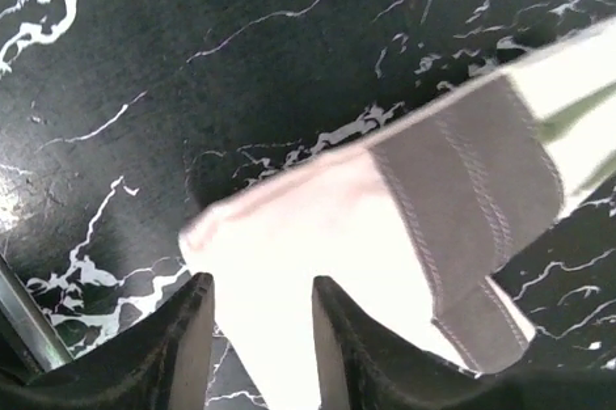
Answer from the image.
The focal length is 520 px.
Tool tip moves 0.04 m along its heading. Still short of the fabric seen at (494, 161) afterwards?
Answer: Yes.
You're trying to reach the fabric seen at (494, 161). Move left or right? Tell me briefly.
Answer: The lateral correction needed for the fabric seen at (494, 161) is to the right.
